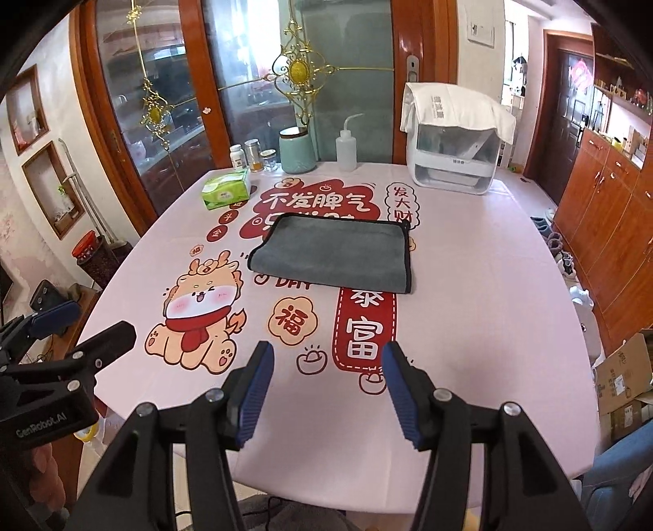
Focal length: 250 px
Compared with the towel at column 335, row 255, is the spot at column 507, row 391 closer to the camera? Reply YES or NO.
YES
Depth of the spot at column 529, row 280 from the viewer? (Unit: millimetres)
402 mm
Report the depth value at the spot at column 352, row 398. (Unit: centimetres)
30.9 cm
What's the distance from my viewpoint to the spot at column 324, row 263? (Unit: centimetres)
44.8 cm
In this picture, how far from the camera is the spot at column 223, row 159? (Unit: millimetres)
843 mm
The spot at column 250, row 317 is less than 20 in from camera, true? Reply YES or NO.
YES
